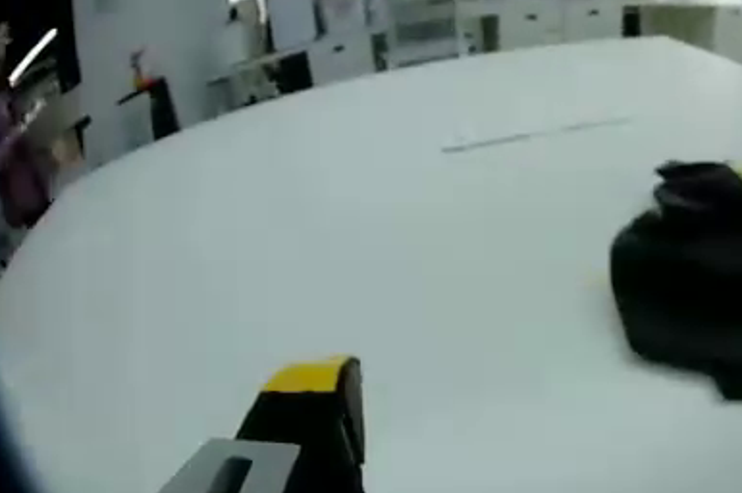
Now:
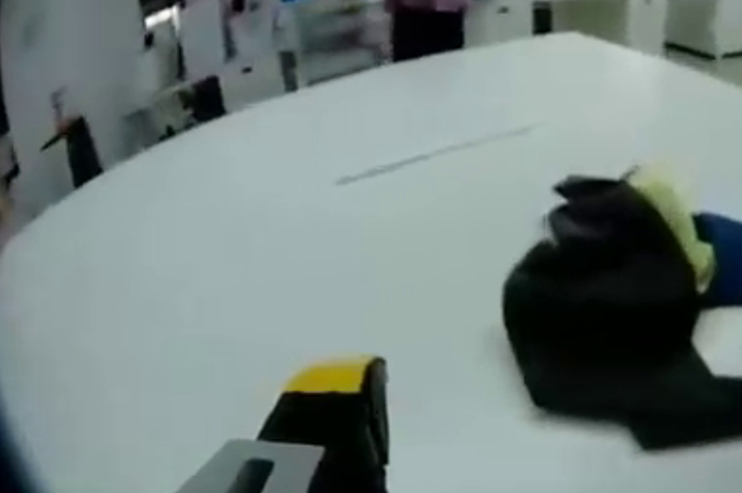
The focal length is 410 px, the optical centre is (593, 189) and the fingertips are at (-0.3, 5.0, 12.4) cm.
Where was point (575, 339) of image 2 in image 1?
[673, 297]
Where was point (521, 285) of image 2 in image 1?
[629, 245]
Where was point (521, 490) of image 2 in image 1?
[611, 427]
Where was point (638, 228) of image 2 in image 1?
[735, 206]
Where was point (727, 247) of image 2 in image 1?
out of view
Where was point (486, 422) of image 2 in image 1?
[582, 367]
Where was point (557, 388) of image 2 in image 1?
[654, 339]
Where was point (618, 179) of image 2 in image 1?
[718, 163]
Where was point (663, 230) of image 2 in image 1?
out of view
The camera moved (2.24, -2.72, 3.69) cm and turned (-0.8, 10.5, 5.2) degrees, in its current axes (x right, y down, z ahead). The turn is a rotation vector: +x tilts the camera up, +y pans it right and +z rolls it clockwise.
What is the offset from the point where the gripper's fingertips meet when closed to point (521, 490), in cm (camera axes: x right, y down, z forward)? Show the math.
Same point in image 1: (611, 427)
Lens distortion: too large to triangulate
Estimated depth ≈ 17.8 cm
Right of the camera ≈ -4.0 cm
Down from the camera ≈ 16.5 cm
Offset = (right, down, depth) − fingertips = (-4.0, 16.5, 17.8) − (-0.3, 5.0, 12.4) = (-3.7, 11.5, 5.4) cm
Between the fingers? no
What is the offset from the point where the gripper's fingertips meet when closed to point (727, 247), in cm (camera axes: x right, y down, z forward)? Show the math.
Same point in image 1: out of view, so can't triangulate
Estimated depth ≈ 32.8 cm
Right of the camera ≈ 11.2 cm
Down from the camera ≈ 4.8 cm
Offset = (right, down, depth) − fingertips = (11.2, 4.8, 32.8) − (-0.3, 5.0, 12.4) = (11.5, -0.2, 20.4) cm
Between the fingers? no
